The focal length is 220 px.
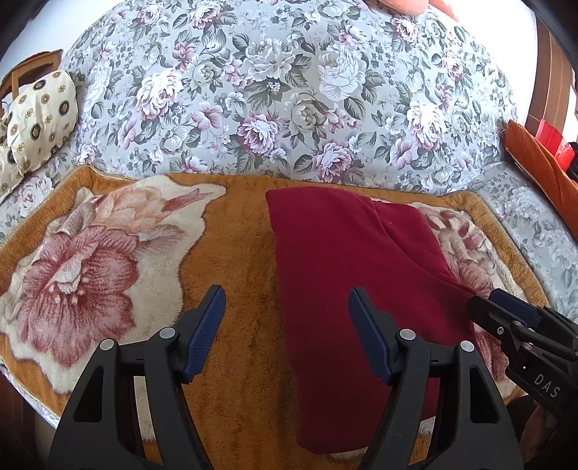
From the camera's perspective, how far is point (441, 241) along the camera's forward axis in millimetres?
304

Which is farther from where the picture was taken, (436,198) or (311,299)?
(436,198)

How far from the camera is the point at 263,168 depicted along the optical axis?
42.4 centimetres

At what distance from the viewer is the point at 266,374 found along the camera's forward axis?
0.537 ft

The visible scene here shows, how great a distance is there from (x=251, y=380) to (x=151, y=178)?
38.9 centimetres

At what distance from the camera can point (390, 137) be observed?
1.298 ft

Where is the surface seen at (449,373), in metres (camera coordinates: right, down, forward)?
(0.064, 0.053, 0.057)

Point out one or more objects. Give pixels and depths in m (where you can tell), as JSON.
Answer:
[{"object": "grey floral sofa", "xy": [289, 90], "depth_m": 0.363}, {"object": "big pink flower", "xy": [81, 289]}]

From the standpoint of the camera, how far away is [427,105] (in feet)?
1.219

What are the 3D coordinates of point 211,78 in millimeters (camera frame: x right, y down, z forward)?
(-151, -323, 352)

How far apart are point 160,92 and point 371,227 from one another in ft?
1.587

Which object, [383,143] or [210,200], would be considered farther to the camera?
[383,143]

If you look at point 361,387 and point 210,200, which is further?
point 210,200

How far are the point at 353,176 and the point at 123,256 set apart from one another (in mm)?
433

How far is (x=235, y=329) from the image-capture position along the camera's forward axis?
19.3 cm

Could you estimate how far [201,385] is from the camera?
0.149 metres

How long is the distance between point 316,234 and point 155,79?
482 millimetres

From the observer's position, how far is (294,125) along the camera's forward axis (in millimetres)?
385
